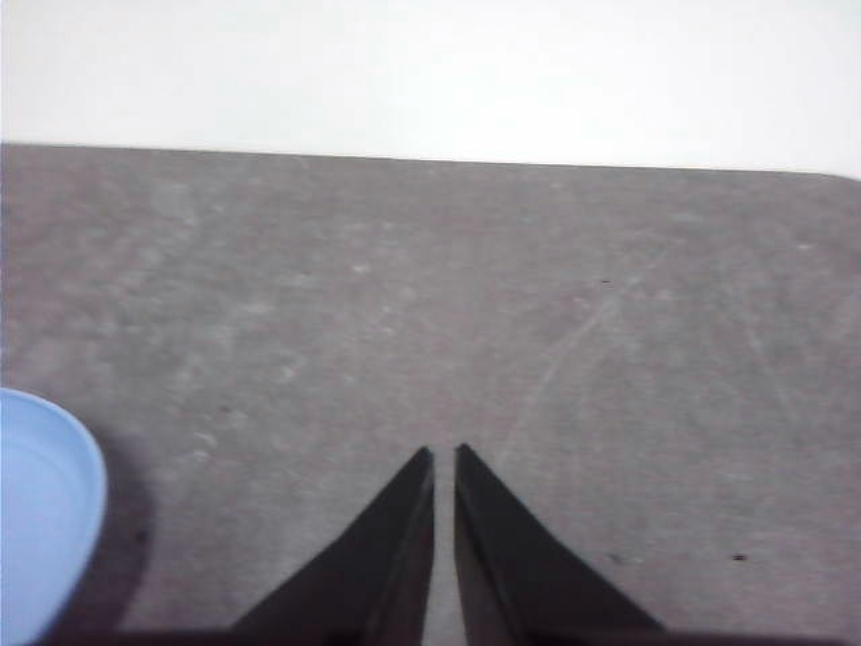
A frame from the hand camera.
tool-frame move to the plate at (41, 517) (mm; use signs: + is left and down and forward):
170, 98, 106
